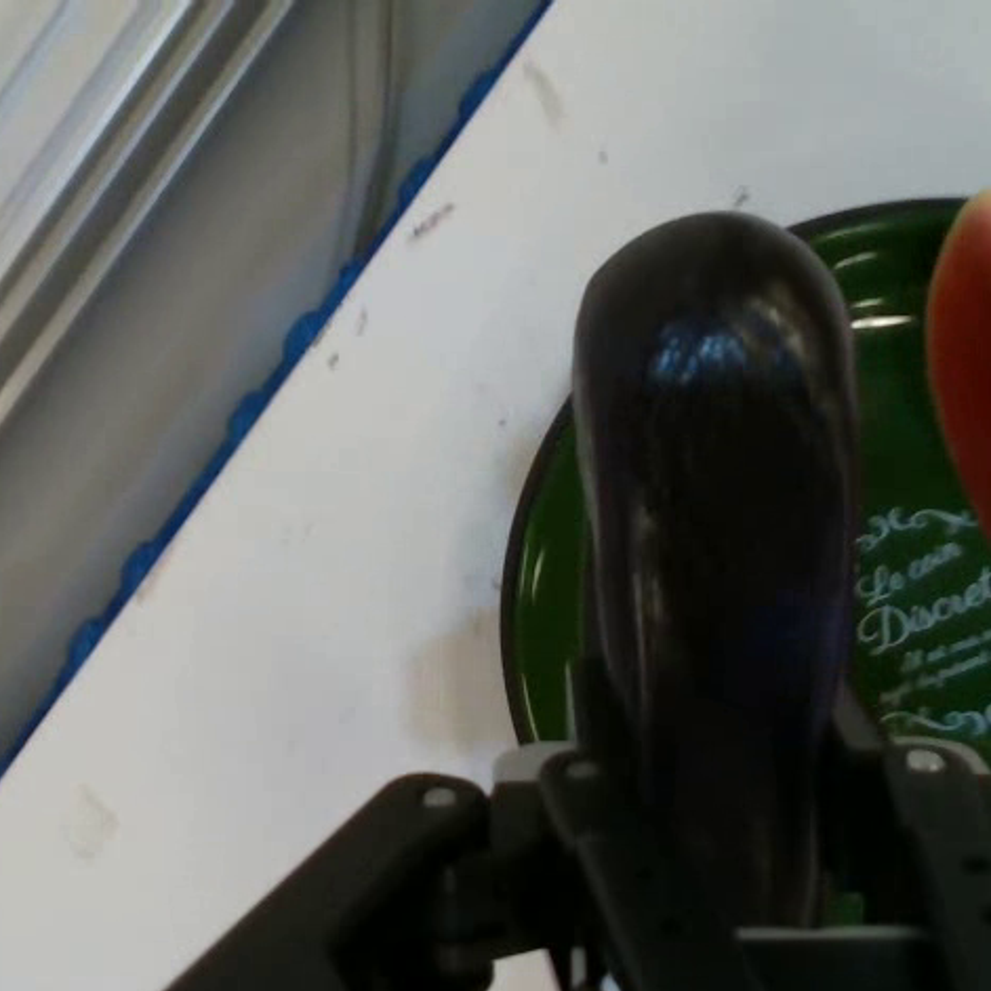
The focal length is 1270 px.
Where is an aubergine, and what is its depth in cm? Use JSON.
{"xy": [714, 388], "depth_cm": 14.3}
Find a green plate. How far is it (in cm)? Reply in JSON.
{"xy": [952, 661], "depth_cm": 35.2}
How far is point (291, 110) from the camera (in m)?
0.569
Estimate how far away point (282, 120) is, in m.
0.566
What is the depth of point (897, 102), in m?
0.378
